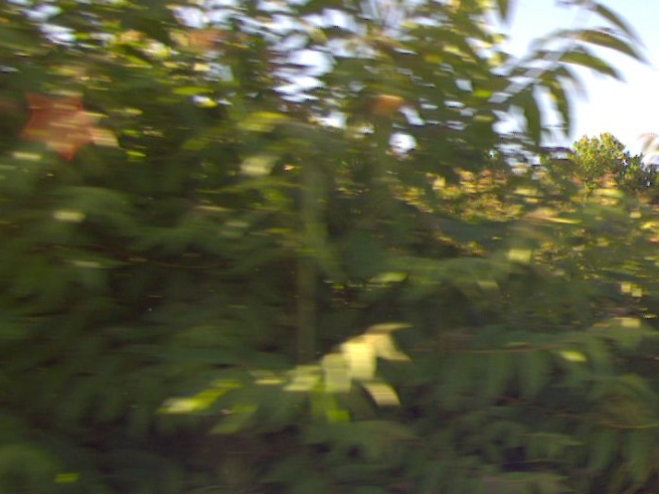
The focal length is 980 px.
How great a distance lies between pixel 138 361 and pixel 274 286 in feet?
0.93

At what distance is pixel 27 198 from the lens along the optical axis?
75.2 inches

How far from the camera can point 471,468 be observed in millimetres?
1888

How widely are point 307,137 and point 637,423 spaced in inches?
33.5

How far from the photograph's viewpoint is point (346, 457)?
6.01 ft

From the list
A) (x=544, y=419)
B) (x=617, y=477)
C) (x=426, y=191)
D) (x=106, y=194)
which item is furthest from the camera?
(x=617, y=477)

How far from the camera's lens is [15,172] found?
1.87m

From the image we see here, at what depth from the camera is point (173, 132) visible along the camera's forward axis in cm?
212

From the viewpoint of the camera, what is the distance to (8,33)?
6.95 ft

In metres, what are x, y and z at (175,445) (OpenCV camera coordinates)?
(-0.30, 0.40, 2.11)

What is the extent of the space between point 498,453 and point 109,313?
0.81 meters

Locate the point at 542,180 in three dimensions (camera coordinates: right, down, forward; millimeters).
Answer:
(502, -155, 2300)

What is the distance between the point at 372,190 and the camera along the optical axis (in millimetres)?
1899

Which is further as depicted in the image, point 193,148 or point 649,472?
point 649,472

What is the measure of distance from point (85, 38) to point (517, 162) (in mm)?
955

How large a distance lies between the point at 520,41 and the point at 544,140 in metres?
0.20

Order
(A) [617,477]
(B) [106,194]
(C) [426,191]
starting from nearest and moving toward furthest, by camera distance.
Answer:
1. (B) [106,194]
2. (C) [426,191]
3. (A) [617,477]

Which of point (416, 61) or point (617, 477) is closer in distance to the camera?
point (416, 61)

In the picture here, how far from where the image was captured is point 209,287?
2.05 metres

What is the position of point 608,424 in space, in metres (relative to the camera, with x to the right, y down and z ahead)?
(0.59, 0.36, 2.00)

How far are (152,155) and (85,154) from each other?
0.20 m

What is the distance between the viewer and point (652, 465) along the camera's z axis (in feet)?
6.91
